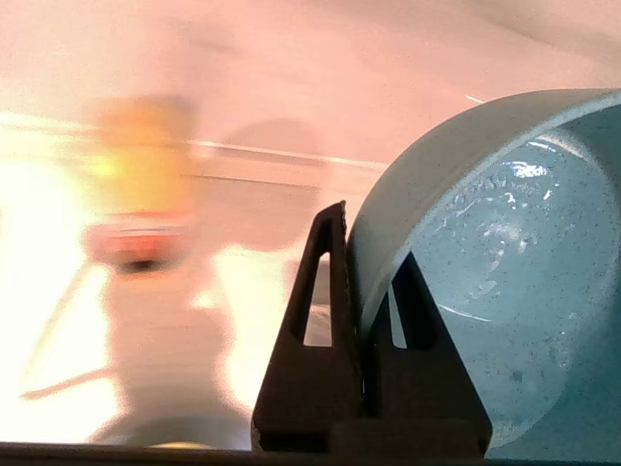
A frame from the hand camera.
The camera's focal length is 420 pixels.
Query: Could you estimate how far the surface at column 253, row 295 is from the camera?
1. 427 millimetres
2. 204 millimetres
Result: 1.
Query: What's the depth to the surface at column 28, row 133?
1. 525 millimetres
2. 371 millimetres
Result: 2.
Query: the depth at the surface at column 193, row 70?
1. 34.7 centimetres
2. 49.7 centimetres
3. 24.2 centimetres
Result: 1.
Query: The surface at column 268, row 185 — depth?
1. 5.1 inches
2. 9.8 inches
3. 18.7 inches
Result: 3.
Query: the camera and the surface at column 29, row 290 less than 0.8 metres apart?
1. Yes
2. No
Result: 1.
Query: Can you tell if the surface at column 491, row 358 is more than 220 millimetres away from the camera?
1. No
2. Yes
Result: 1.
